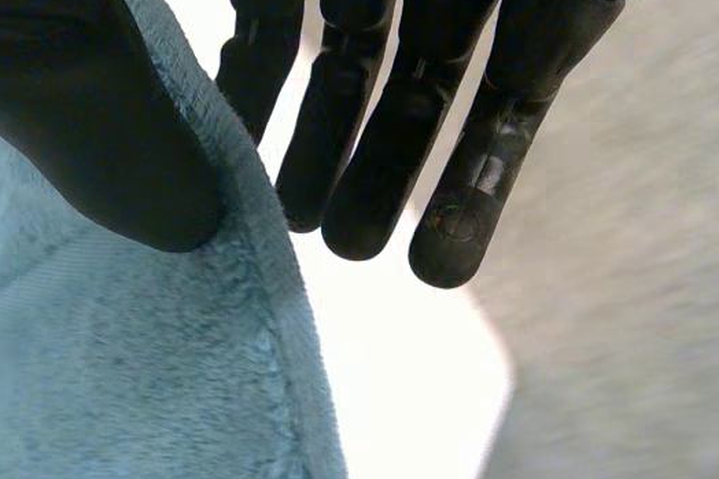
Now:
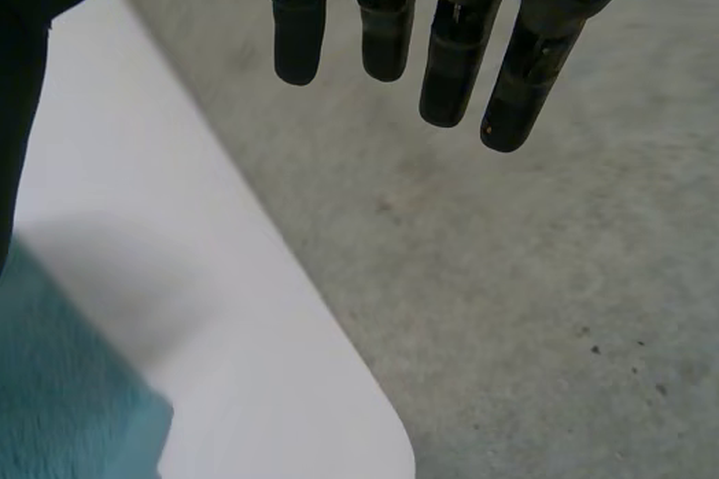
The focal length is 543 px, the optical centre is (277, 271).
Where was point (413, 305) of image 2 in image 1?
[518, 258]
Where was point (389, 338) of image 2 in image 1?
[496, 284]
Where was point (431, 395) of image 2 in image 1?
[532, 334]
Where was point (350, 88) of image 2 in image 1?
[466, 79]
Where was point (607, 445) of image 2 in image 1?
[697, 391]
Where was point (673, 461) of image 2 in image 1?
out of view
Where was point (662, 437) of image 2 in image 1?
out of view
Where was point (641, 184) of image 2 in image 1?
out of view
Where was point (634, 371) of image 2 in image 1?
out of view
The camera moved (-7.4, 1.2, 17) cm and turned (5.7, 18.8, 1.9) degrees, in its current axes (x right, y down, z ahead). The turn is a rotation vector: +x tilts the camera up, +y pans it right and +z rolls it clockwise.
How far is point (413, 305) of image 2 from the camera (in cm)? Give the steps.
In image 1: (518, 258)
Lens distortion: small
Corrected for the turn = (518, 258) rotated by (-5.7, -18.8, -1.9) degrees = (326, 307)
Parallax in x = 326 - 413 = -87 px
Pixels from centre = 326 - 277 = 49 px
Depth = (focal length * move right - pixels from centre * move ahead) / parallax = (543 * (-7.4) - 49 * 17) / (-87) = (-4018.2 - 833) / (-87) = -4851.2 / (-87) = 55.8 cm
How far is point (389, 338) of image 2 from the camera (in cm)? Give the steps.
In image 1: (496, 284)
Lens distortion: small
Corrected for the turn = (496, 284) rotated by (-5.7, -18.8, -1.9) degrees = (309, 332)
Parallax in x = 309 - 389 = -80 px
Pixels from centre = 309 - 277 = 32 px
Depth = (focal length * move right - pixels from centre * move ahead) / parallax = (543 * (-7.4) - 32 * 17) / (-80) = (-4018.2 - 544) / (-80) = -4562.2 / (-80) = 57.0 cm
